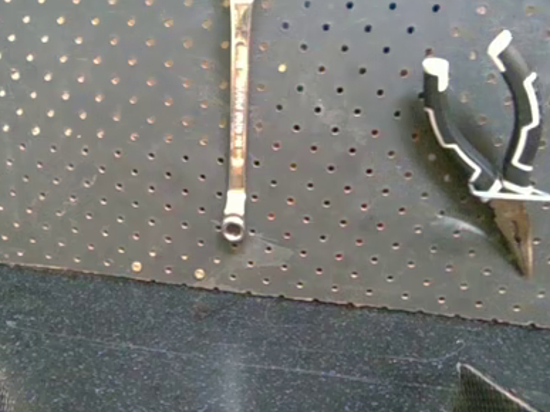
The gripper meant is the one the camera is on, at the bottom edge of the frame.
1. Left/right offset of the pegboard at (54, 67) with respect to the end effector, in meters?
Left 0.138m.
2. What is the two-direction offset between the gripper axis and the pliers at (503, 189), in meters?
Right 0.168m / down 0.036m.
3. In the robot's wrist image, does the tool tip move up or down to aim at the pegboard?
Up.
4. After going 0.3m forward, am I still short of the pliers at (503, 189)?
No.
